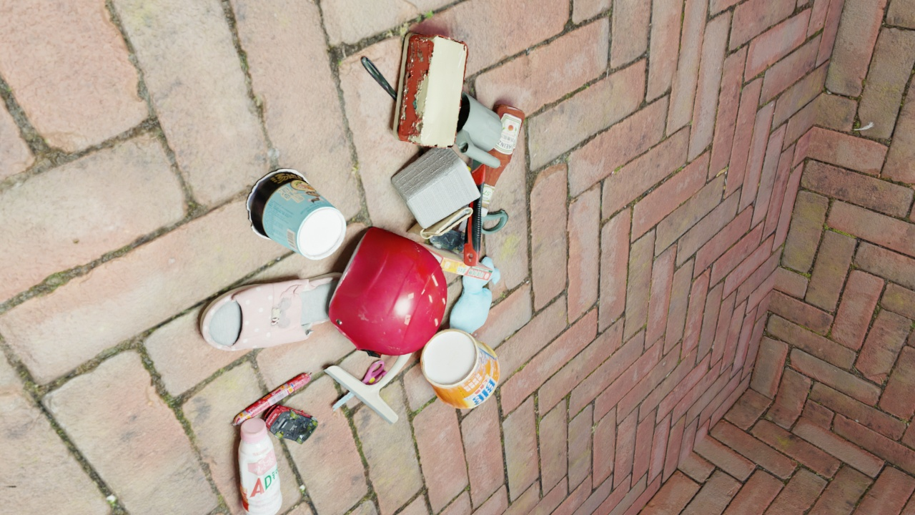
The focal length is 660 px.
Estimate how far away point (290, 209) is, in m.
0.88
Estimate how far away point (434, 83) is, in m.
0.99
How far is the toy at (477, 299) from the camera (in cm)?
137.0
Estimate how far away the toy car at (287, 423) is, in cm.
114.1
